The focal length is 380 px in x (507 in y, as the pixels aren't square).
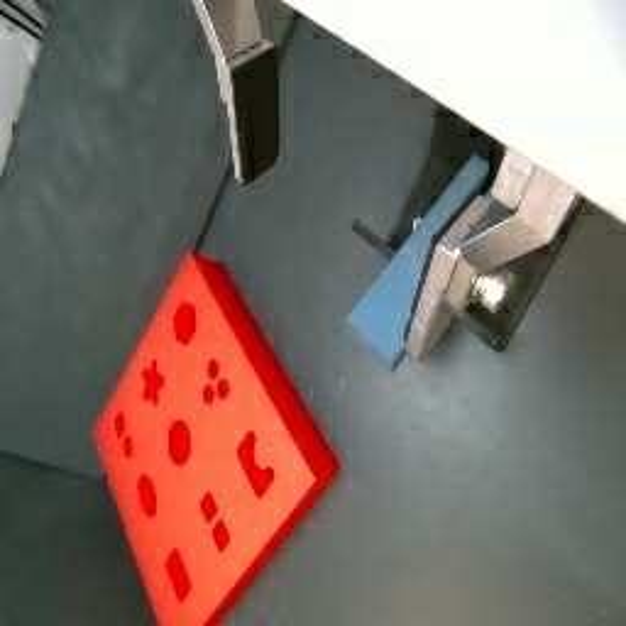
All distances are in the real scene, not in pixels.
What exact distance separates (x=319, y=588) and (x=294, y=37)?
1.434 feet

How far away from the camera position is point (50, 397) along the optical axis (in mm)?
495

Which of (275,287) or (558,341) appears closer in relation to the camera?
(558,341)

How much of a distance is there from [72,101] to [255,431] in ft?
1.08

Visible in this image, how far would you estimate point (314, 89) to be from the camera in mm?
411

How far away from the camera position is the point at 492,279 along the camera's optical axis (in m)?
0.29

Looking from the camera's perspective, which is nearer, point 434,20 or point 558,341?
point 434,20

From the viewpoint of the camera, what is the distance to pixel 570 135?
0.199ft

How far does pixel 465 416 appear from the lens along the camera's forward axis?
31.3 cm

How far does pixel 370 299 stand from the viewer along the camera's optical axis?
0.26 m

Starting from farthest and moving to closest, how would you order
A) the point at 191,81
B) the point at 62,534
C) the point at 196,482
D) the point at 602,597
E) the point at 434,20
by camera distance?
the point at 62,534, the point at 191,81, the point at 196,482, the point at 602,597, the point at 434,20

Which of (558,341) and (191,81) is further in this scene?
(191,81)

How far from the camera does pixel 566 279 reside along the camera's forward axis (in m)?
0.28

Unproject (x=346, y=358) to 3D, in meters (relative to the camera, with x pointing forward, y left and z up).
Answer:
(0.371, -0.039, -0.031)

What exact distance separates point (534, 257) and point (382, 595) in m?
0.25

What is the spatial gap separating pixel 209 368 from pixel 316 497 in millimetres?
145

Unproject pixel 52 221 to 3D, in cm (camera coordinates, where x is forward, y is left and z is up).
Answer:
(43.7, 29.1, 8.2)

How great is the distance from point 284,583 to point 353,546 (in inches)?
3.36

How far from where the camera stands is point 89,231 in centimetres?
44.7

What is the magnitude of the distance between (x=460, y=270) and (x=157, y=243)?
0.43 metres

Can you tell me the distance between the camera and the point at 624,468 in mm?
260

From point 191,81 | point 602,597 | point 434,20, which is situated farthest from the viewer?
point 191,81

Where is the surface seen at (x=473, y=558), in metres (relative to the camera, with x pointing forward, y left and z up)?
(0.303, -0.134, -0.146)
